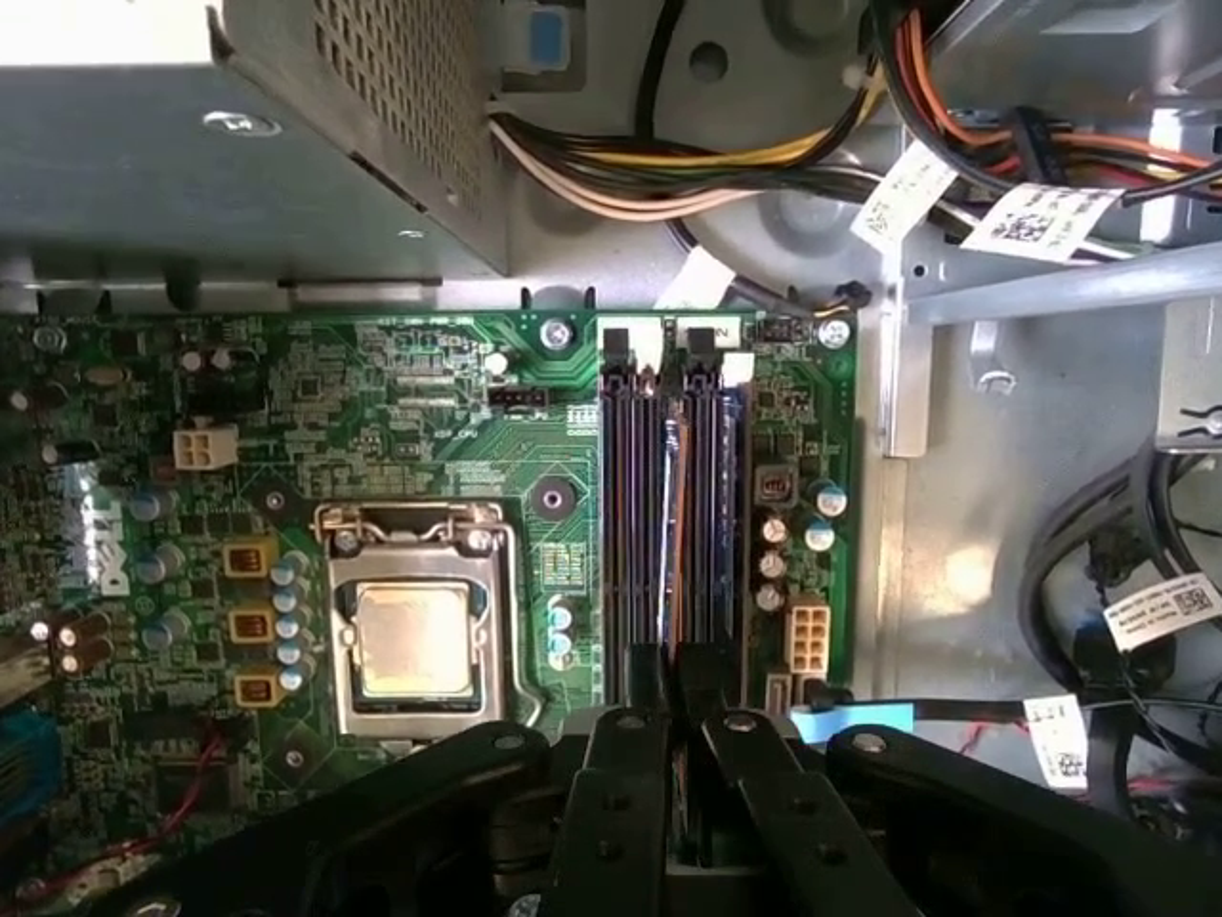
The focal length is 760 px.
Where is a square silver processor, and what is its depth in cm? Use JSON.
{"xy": [413, 625], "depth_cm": 20.4}
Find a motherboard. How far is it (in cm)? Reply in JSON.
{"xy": [308, 545], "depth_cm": 20.4}
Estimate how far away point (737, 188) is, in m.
0.19
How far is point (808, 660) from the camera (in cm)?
19.8
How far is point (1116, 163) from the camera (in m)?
0.19
